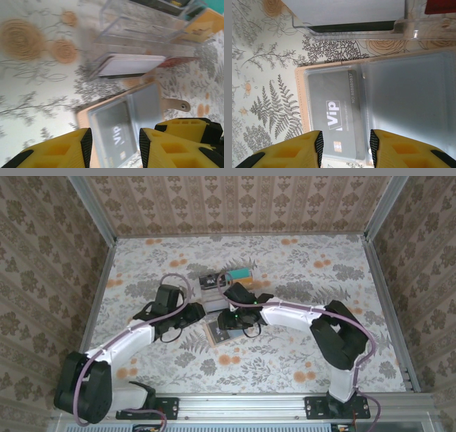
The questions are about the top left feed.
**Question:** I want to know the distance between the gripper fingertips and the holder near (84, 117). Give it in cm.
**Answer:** About 8.2 cm.

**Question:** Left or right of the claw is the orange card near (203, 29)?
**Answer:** Right.

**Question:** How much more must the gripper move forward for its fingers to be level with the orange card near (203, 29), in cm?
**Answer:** About 13.6 cm.

